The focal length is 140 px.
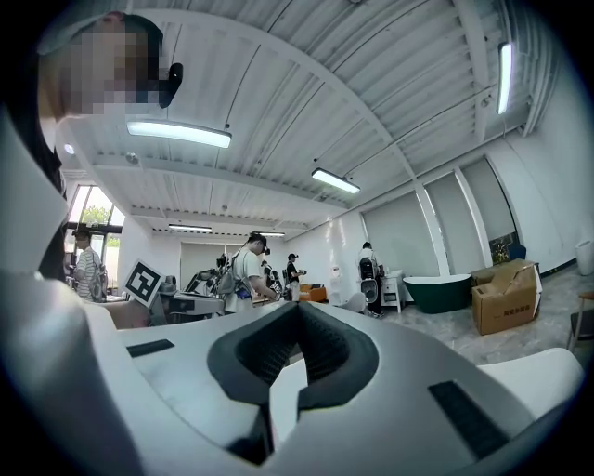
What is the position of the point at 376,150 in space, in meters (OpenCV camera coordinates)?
(1.330, -1.381, 1.961)

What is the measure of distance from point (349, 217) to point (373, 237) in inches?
36.87

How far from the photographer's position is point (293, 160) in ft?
6.978

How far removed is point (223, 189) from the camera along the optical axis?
8.521 feet

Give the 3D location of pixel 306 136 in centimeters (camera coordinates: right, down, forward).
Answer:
(14.1, -131.7, 169.2)

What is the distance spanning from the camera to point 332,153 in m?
2.048

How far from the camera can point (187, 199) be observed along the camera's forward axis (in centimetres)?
267.0

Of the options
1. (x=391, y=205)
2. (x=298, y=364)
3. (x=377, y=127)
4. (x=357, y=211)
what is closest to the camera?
(x=298, y=364)

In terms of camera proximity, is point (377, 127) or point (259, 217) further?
point (259, 217)

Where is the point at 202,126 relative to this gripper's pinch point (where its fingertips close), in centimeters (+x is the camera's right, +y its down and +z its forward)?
(-93.0, -111.7, 94.9)

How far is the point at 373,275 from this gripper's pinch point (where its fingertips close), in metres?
2.797

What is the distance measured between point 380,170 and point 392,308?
294.9 centimetres

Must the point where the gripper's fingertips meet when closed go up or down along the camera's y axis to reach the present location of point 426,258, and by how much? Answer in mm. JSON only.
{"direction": "down", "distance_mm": 494}

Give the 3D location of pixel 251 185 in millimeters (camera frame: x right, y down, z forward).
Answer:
(-772, -814, 2275)

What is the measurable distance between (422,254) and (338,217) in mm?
2567

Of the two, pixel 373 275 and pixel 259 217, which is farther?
pixel 259 217

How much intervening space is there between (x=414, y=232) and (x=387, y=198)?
1055mm

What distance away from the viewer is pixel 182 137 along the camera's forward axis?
1.038 meters

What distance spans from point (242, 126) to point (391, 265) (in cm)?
392.2

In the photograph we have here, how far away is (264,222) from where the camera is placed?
4.396 m

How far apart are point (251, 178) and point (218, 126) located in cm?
103.9

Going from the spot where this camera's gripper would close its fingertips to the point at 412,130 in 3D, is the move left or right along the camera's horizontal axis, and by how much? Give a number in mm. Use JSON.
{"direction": "right", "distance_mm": 1550}

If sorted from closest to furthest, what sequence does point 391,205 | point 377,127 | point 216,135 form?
point 216,135 < point 377,127 < point 391,205

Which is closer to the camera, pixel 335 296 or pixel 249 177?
pixel 249 177

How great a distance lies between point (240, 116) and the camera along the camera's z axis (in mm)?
1286

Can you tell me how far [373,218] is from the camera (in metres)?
3.490

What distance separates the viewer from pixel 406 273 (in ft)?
8.692
